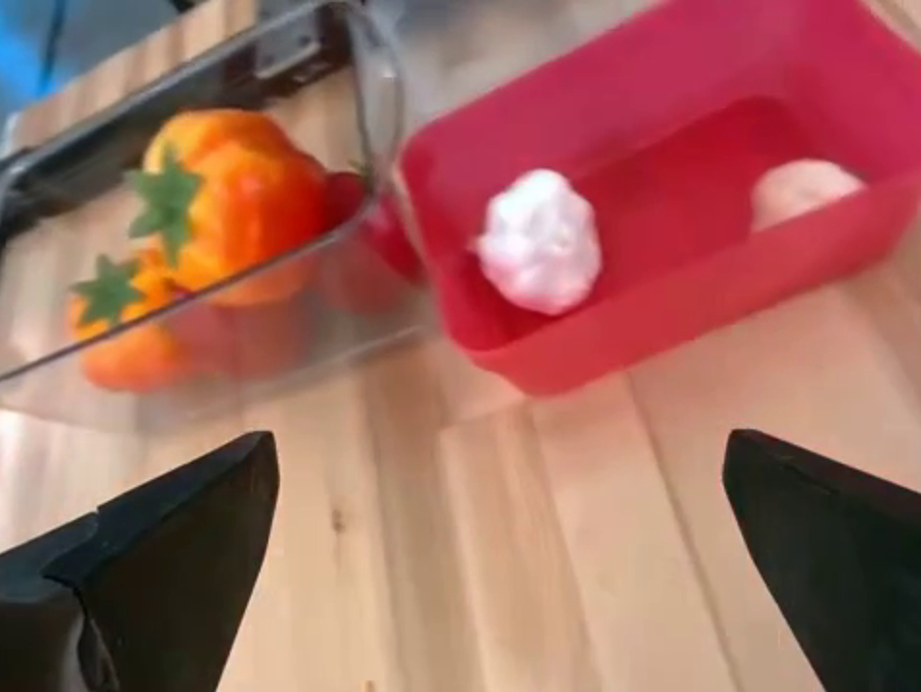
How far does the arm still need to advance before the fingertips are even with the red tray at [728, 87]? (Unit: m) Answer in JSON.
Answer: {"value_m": 0.228}
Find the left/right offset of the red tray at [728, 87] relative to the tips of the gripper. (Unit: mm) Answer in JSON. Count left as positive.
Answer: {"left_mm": -125}
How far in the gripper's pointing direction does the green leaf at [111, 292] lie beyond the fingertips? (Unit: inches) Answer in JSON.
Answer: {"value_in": 8.8}
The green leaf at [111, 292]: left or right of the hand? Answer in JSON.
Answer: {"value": "left"}
